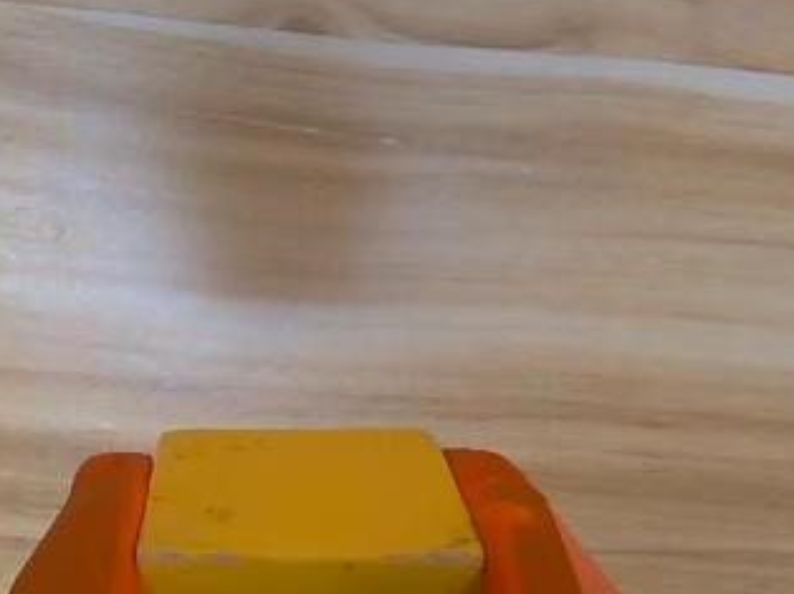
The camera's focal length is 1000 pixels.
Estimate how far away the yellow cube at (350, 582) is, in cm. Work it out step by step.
True size ≈ 3.8 cm
Edges: (142, 582), (479, 582)
Size in the image = 479 - 142 = 337 px
Distance = focal length × true size / size in the image = 1000 × 3.8 / 337 = 11.3 cm
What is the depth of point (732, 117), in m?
0.204
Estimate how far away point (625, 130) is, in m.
0.205
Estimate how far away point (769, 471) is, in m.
0.244
